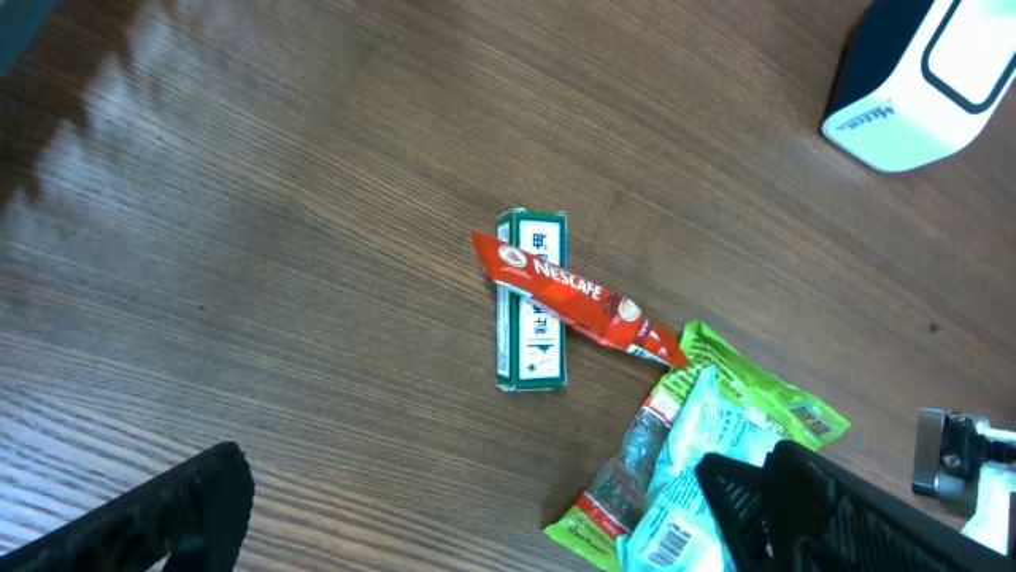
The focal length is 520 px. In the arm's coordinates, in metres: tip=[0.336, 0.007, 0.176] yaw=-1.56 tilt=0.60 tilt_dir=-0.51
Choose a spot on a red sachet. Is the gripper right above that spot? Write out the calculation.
Red sachet: pixel (597, 310)
Going straight down, the gripper lands at: (391, 368)
Offset right in the image ≈ 0.107 m
Offset up in the image ≈ 0.032 m
Image right, in the arm's axes = (cos(yaw), sin(yaw)) = (cos(-1.56), sin(-1.56)) = (0.011, -1.000)
Image up, in the arm's axes = (-sin(yaw), cos(yaw)) = (1.000, 0.011)
Move = offset right × image right + offset up × image up = 0.107 × (0.011, -1.000) + 0.032 × (1.000, 0.011) = (0.033, -0.107) m
Target = tip + move = (0.336, 0.007) + (0.033, -0.107) = (0.369, -0.100) m
Distance to move = √(0.033² + (-0.107)²) = 0.112 m
Lined up (within 0.02 m)? 0.112 ≥ 0.02, so no
